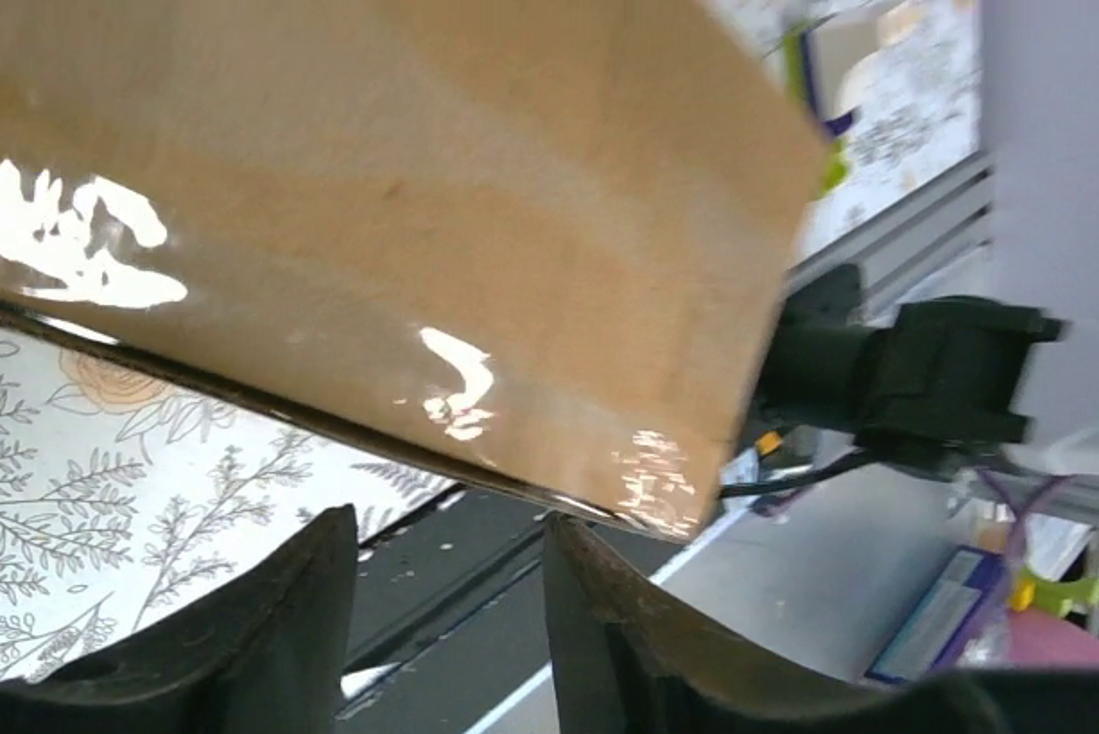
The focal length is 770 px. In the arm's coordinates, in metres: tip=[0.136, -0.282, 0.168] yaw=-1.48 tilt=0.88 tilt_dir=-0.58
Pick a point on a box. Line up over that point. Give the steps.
Box: at (415, 216)
Going straight down, the gripper lands at: (184, 409)
Error right in the image ≈ -0.008 m (measured in the arm's xy plane; from this camera angle, the point appears right of the landing spot)
Error up in the image ≈ 0.059 m
Image right, in the arm's axes = (cos(yaw), sin(yaw)) = (cos(-1.48), sin(-1.48)) = (0.091, -0.996)
Image up, in the arm's axes = (-sin(yaw), cos(yaw)) = (0.996, 0.091)
Move = error right * image right + error up * image up = -0.008 * (0.091, -0.996) + 0.059 * (0.996, 0.091) = (0.058, 0.013) m
Target = tip + move = (0.136, -0.282) + (0.058, 0.013) = (0.194, -0.269) m
Length of the move = sqrt(0.058^2 + 0.013^2) = 0.059 m
Already lined up (within 0.02 m)? 0.059 >= 0.02, so no
